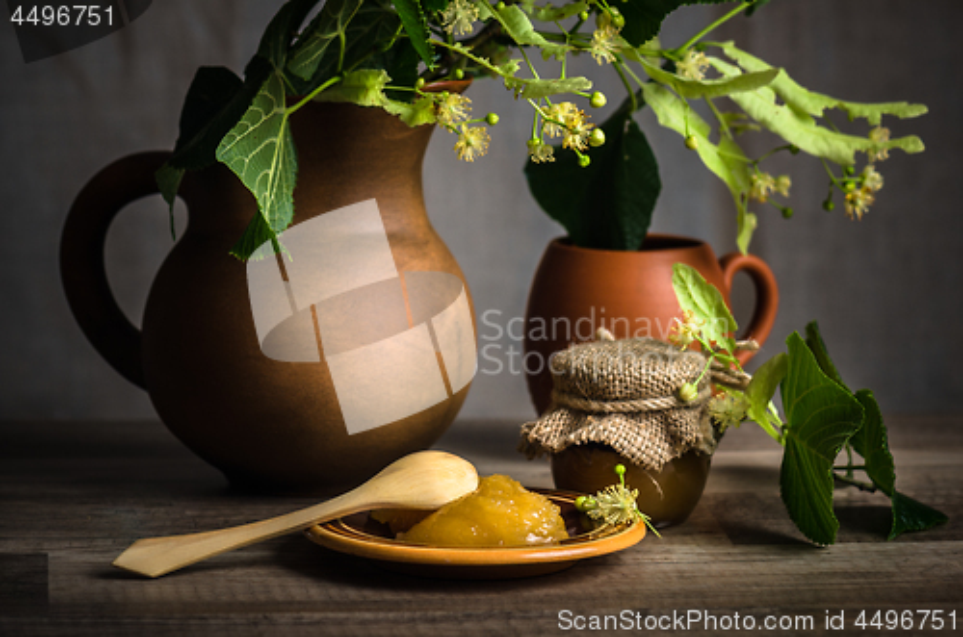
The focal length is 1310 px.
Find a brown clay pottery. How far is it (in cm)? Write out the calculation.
Location: (220, 318)
Opposite edges: (208, 460), (328, 106)
Size in the image = sqrt((328 - 208)^2 + (460 - 106)^2) = 374 px
Actual size ≈ 18.0 cm
Depth = focal length * actual size / size in the image = 1310 * 18.0 / 374 = 63.0 cm
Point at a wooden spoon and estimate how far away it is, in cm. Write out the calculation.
Location: (376, 493)
Opposite edges: (114, 562), (472, 466)
Size in the image = sqrt((472 - 114)^2 + (562 - 466)^2) = 371 px
Actual size ≈ 16.0 cm
Depth = focal length * actual size / size in the image = 1310 * 16.0 / 371 = 56.5 cm
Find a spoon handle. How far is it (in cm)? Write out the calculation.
Location: (228, 539)
Opposite edges: (114, 564), (370, 501)
Size in the image = sqrt((370 - 114)^2 + (564 - 501)^2) = 264 px
Actual size ≈ 11.3 cm
Depth = focal length * actual size / size in the image = 1310 * 11.3 / 264 = 56.1 cm
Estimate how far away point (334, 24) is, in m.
0.59
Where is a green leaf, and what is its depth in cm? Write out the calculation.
Location: (813, 441)
Opposite edges: (798, 333), (813, 541)
Size in the image = sqrt((813 - 798)^2 + (541 - 333)^2) = 209 px
Actual size ≈ 9.3 cm
Depth = focal length * actual size / size in the image = 1310 * 9.3 / 209 = 58.3 cm
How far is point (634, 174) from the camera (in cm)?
75.2
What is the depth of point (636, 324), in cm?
70.5
